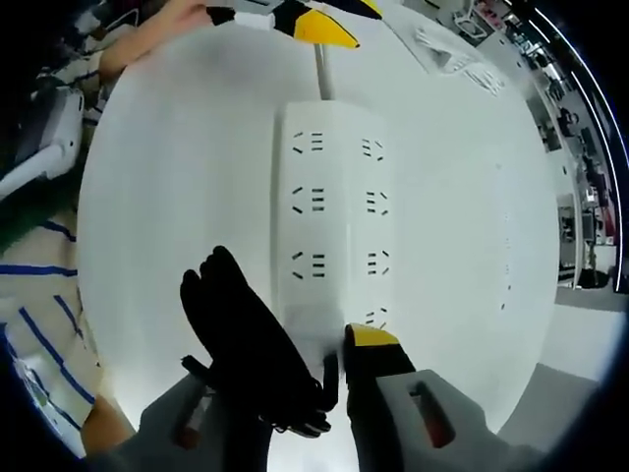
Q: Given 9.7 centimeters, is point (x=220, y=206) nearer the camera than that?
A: No
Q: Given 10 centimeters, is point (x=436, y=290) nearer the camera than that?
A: No
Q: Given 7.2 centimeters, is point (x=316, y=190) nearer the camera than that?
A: No
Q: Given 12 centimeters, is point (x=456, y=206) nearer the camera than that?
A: No
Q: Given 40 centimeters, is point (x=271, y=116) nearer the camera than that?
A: Yes
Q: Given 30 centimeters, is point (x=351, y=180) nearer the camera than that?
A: Yes
